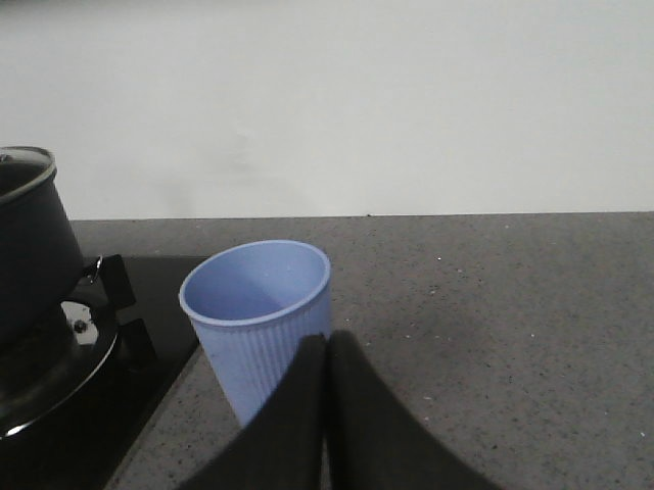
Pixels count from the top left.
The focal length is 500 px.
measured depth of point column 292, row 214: 23 inches
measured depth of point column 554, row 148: 20 inches
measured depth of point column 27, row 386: 14 inches
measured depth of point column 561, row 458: 11 inches
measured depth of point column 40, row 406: 13 inches
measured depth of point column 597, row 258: 17 inches
